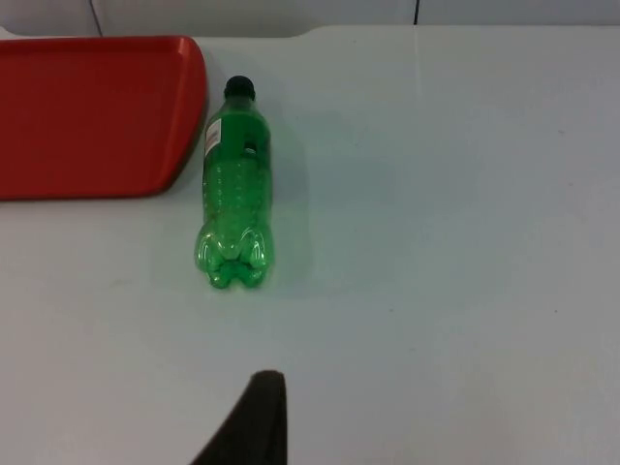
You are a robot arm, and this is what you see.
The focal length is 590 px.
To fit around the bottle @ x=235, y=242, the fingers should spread 5.7 centimeters.
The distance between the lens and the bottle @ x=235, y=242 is 45.0 centimeters.
